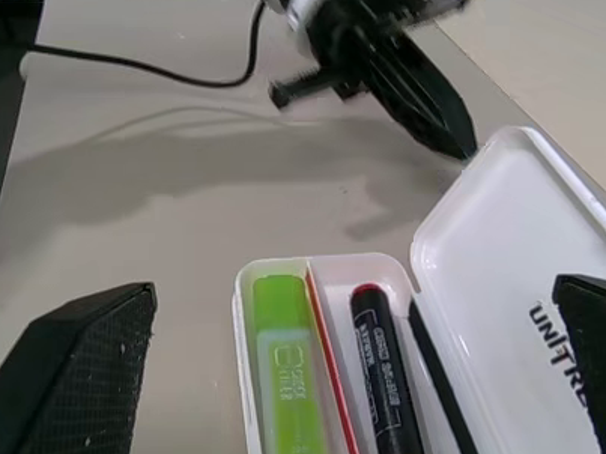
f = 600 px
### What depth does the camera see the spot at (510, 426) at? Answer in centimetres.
24.0 centimetres

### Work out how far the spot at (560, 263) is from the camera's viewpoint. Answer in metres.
0.237 metres

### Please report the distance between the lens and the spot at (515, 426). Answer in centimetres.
23.9 centimetres

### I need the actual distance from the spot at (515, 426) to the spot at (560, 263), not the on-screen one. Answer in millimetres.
69 millimetres

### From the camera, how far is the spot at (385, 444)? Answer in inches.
9.8 inches

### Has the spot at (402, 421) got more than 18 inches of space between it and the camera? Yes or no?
no

